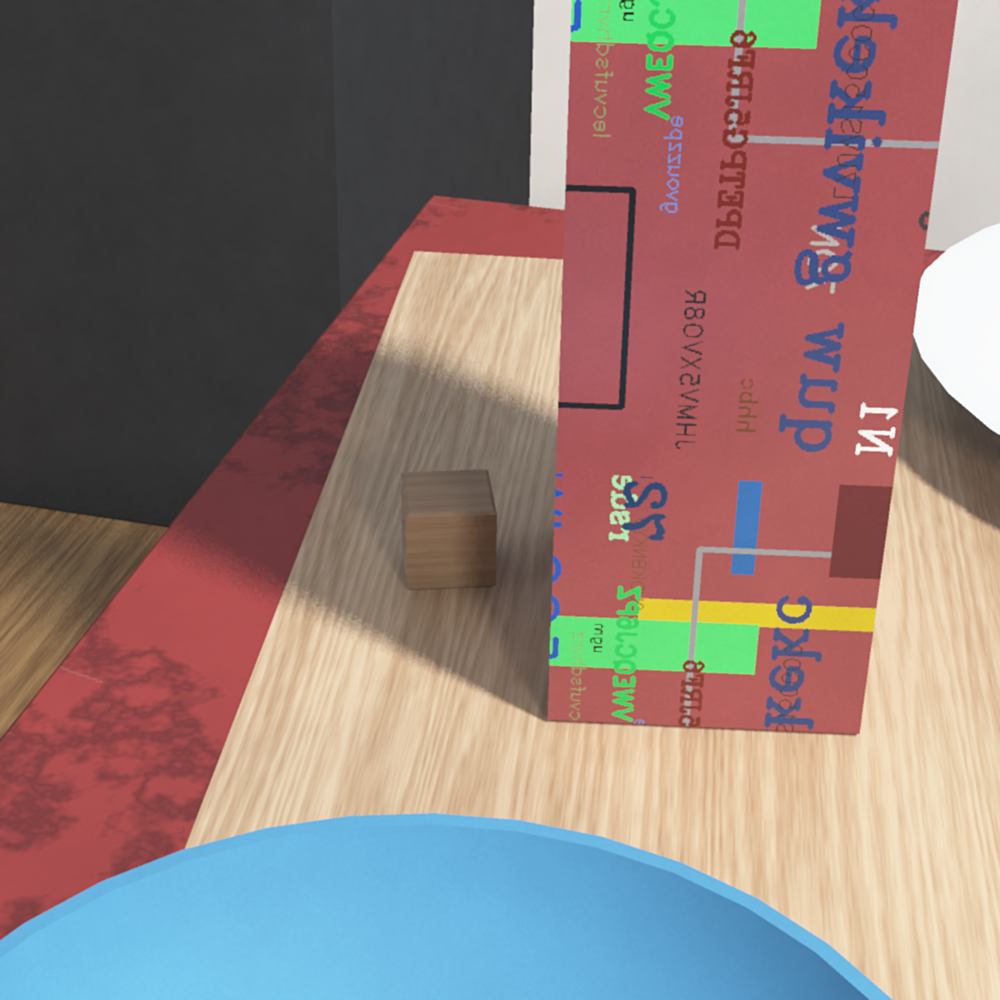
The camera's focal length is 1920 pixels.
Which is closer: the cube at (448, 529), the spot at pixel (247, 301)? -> the cube at (448, 529)
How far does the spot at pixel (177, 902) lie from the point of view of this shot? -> 31.6 cm
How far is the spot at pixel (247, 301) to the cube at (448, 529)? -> 119.6 cm
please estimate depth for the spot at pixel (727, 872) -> 37.2 cm
